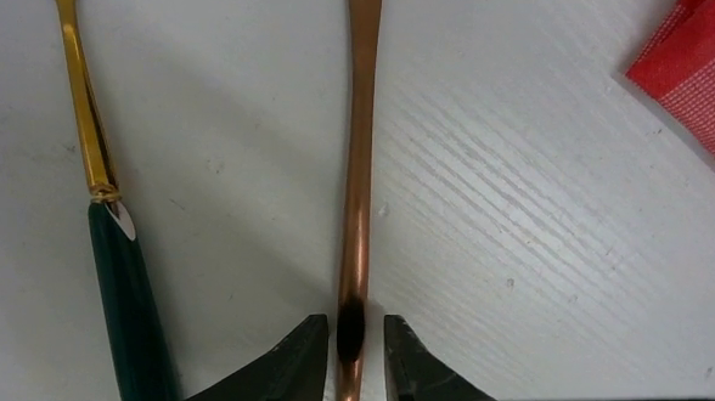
Operator: Which way along the image's horizontal axis does the dark green handle at (x=134, y=309) need to go to meet the copper utensil at (x=355, y=193)? Reply with left or right.
Robot: right
Operator: With respect to the picture, does the copper utensil at (x=355, y=193) head down or up to reach the dark green handle at (x=134, y=309)?
Robot: down
Operator: Is 0.06 m forward too far, in the sense that the gripper's fingertips would go past the copper utensil at (x=355, y=193)? Return a boolean.
Robot: True
